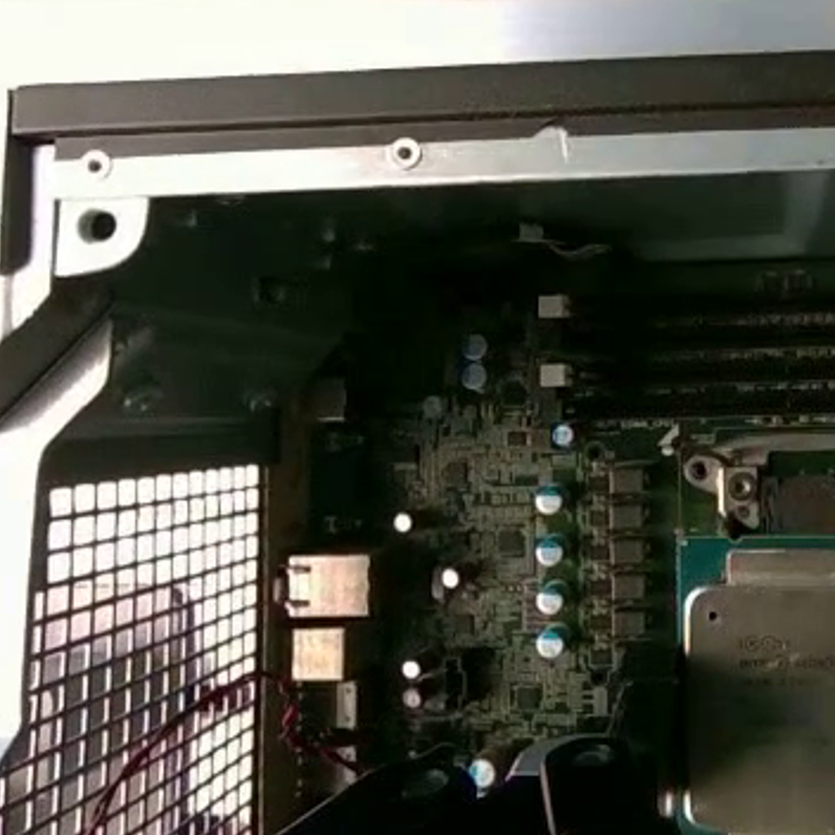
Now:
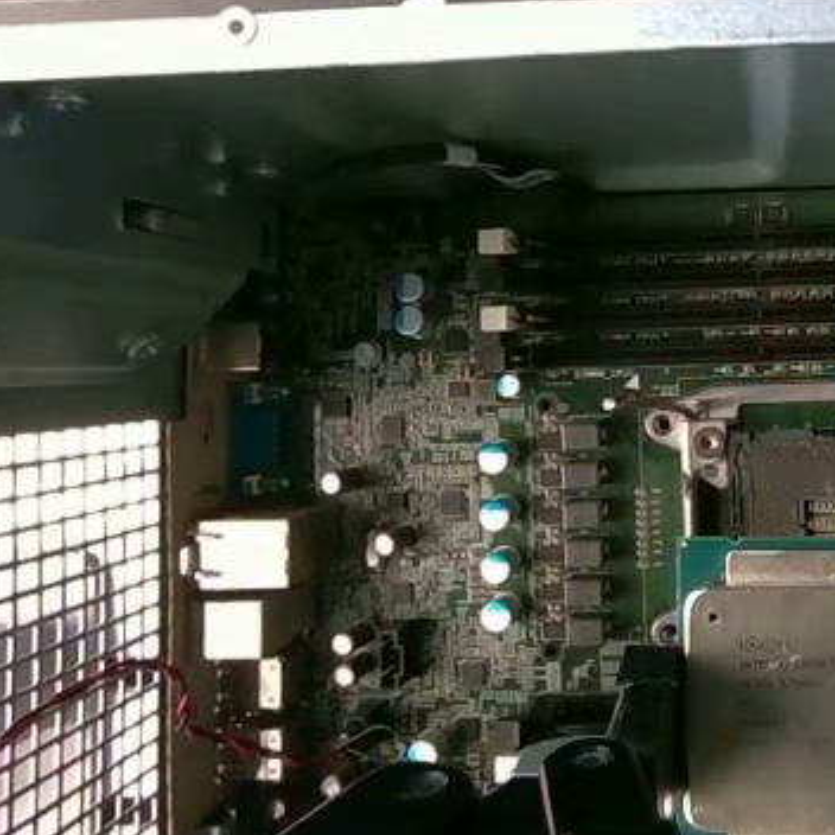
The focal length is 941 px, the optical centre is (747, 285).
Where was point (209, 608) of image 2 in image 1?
[297, 634]
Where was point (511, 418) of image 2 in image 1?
[563, 464]
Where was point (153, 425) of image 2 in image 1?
[254, 469]
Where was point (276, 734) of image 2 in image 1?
[351, 751]
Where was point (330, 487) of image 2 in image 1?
[403, 526]
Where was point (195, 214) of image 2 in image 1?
[308, 286]
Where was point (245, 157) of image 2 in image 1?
[347, 235]
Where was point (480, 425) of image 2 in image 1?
[535, 471]
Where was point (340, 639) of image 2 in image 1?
[409, 665]
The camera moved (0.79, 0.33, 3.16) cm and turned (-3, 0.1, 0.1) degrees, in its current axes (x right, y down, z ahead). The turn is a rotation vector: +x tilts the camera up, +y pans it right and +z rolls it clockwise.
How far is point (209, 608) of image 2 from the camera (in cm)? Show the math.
Same point in image 1: (297, 634)
Lens distortion: small
Corrected for the turn = (297, 634) rotated by (3, -0.1, -0.1) degrees = (304, 580)
Parallax in x = 304 - 209 = 95 px
Pixels from centre = 304 - 747 = -443 px
Depth = (focal length · move right - pixels from centre · move ahead) / parallax = (941 · 0.79 - (-443) · 3.16) / 95 = (743.39 - (-1399.88)) / 95 = 2143.27 / 95 = 22.6 cm
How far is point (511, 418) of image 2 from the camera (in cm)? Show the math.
Same point in image 1: (563, 464)
Lens distortion: small
Corrected for the turn = (563, 464) rotated by (3, -0.1, -0.1) degrees = (563, 414)
Parallax in x = 563 - 511 = 52 px
Pixels from centre = 563 - 747 = -184 px
Depth = (focal length · move right - pixels from centre · move ahead) / parallax = (941 · 0.79 - (-184) · 3.16) / 52 = (743.39 - (-581.44)) / 52 = 1324.83 / 52 = 25.5 cm
